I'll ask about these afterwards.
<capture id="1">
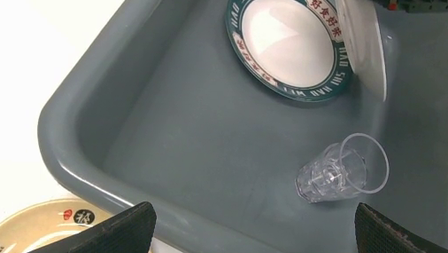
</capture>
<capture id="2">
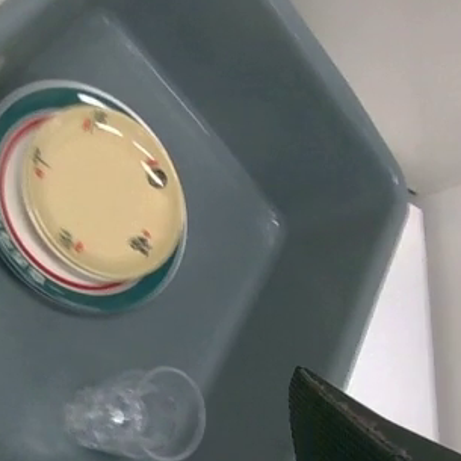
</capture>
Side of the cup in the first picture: right.
